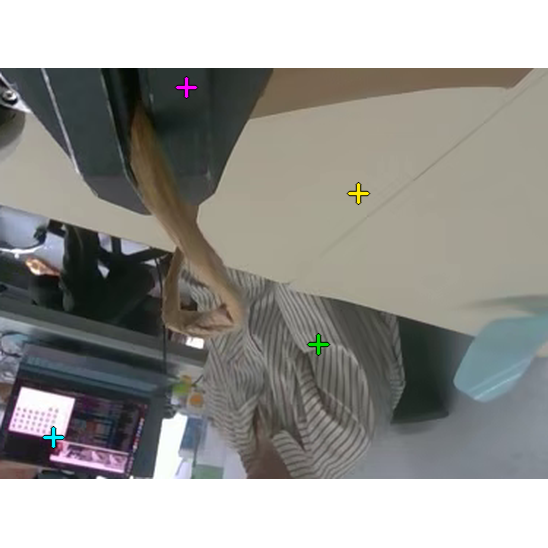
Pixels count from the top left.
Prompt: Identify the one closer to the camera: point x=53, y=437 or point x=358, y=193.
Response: point x=358, y=193

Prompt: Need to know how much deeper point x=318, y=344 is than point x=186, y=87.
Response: 81.8 cm

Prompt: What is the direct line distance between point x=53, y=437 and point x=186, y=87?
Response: 127.1 cm

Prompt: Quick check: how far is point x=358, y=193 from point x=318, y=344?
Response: 39.4 cm

